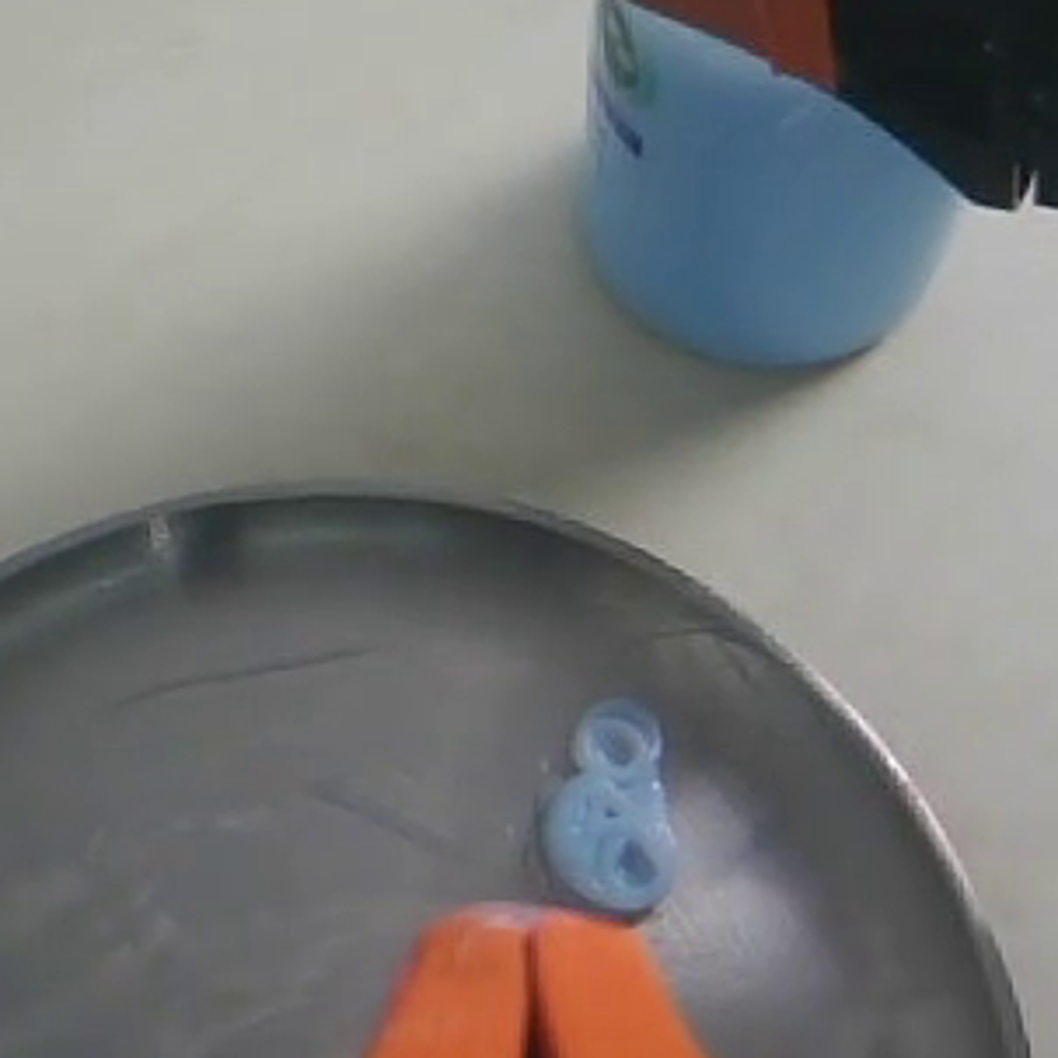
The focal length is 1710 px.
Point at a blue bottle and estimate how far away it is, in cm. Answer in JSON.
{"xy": [759, 221], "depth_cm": 34.0}
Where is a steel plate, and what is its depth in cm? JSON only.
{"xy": [36, 930], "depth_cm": 33.3}
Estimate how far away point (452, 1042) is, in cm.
9.6
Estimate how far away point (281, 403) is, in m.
0.386
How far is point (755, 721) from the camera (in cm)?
34.7
